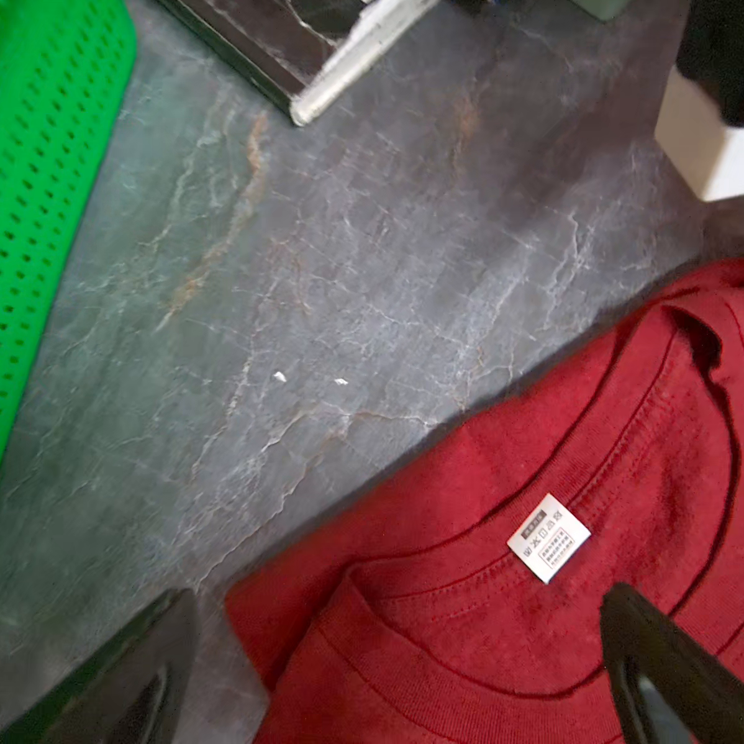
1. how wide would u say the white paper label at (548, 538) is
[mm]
25 mm
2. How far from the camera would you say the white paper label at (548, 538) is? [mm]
161 mm
